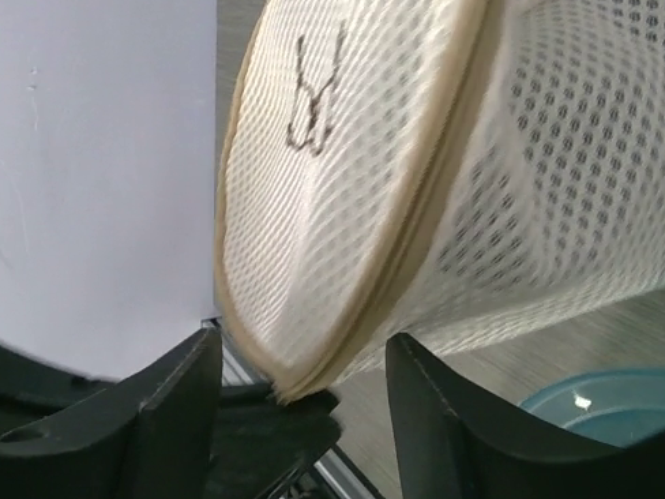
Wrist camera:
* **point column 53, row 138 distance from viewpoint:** 49.8cm
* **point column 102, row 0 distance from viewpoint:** 48.1cm
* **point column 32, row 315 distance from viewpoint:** 54.8cm
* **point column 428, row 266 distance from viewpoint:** 12.1cm
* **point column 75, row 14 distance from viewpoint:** 47.3cm
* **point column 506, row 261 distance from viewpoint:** 12.4cm
